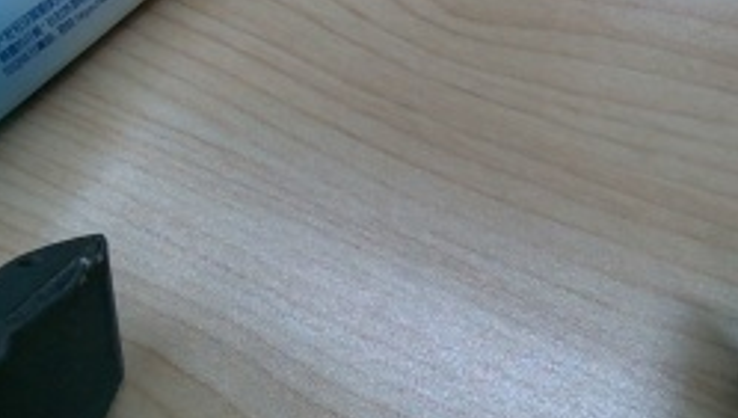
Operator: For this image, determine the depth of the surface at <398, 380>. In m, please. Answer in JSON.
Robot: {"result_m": 0.097}
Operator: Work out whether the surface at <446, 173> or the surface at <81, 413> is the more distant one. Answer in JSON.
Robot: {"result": "surface at <446, 173>"}
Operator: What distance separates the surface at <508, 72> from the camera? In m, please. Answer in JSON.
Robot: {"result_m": 0.124}
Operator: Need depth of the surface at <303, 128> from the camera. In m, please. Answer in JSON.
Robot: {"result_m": 0.118}
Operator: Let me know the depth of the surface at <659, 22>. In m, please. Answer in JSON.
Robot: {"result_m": 0.129}
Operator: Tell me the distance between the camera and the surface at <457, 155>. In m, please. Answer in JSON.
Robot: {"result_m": 0.115}
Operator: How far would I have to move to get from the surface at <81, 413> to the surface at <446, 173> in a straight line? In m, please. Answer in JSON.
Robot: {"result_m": 0.068}
